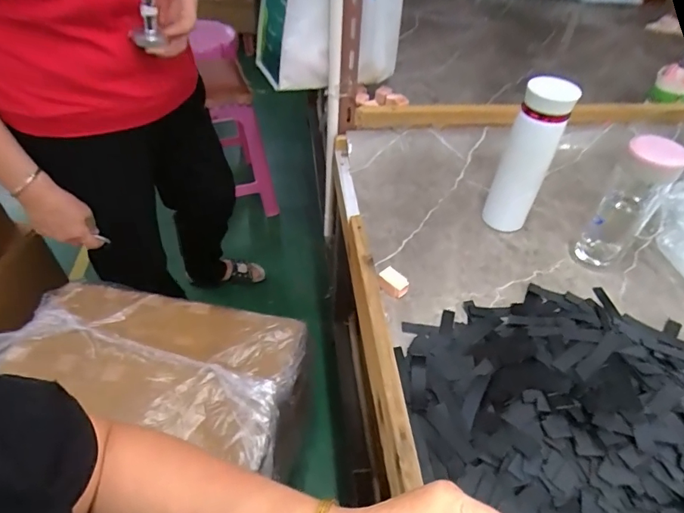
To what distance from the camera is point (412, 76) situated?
3.311 feet

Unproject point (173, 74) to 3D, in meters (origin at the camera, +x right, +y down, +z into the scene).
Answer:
(-0.260, -0.281, 0.681)

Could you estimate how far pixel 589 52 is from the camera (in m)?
1.160

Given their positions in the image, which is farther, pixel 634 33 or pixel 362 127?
pixel 634 33

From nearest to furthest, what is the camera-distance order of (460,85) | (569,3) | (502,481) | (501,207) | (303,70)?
1. (502,481)
2. (501,207)
3. (303,70)
4. (460,85)
5. (569,3)

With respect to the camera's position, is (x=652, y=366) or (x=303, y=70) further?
(x=303, y=70)

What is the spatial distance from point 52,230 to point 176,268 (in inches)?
22.98

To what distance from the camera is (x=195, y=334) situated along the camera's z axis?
76.8 centimetres

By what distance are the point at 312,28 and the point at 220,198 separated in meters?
0.502

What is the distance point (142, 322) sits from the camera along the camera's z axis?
78.7cm

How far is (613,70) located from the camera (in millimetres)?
1078

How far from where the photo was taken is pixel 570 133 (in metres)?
0.850

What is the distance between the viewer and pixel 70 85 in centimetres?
61.2

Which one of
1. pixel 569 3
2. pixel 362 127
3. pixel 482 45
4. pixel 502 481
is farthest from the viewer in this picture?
pixel 569 3

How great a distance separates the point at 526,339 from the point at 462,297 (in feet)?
0.370

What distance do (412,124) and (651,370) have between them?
1.877 ft

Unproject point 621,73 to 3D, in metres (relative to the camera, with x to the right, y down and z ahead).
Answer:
(0.698, -0.458, 1.096)

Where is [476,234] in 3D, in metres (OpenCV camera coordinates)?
(0.206, -0.034, 0.669)

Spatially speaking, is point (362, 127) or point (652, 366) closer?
point (652, 366)

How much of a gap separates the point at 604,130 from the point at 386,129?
1.429ft

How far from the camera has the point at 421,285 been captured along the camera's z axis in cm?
59.5

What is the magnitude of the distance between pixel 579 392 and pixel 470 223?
32.9 centimetres

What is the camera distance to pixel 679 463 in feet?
1.249
